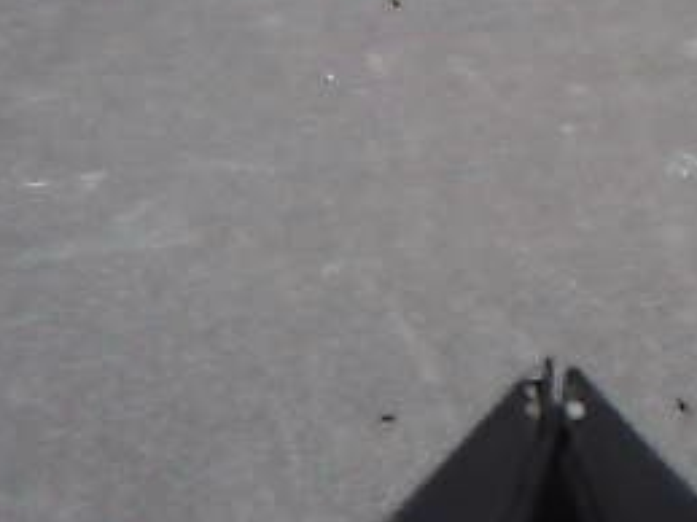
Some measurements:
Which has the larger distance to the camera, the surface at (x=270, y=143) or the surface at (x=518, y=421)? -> the surface at (x=270, y=143)
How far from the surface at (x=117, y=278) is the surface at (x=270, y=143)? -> 7.9 centimetres
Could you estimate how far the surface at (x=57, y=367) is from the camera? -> 34.1 centimetres
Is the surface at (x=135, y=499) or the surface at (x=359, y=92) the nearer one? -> the surface at (x=135, y=499)
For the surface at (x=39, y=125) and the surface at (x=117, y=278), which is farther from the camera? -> the surface at (x=39, y=125)
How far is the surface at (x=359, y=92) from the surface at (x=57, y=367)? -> 15.5 centimetres
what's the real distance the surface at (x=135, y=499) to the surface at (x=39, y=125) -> 19.1 centimetres
